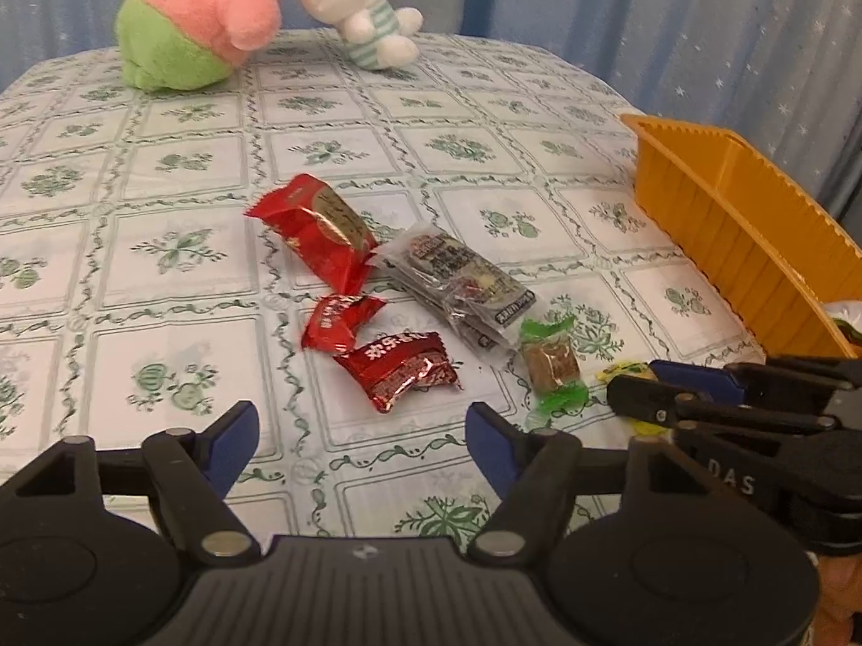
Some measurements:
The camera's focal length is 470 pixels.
**For a two-finger grasp, how wide is the dark red snack packet at pixel (333,240) (centimeters)? No need to be exact.**
3cm

**The dark red snack packet at pixel (333,240) length (centimeters)? No need to be exact.**
6cm

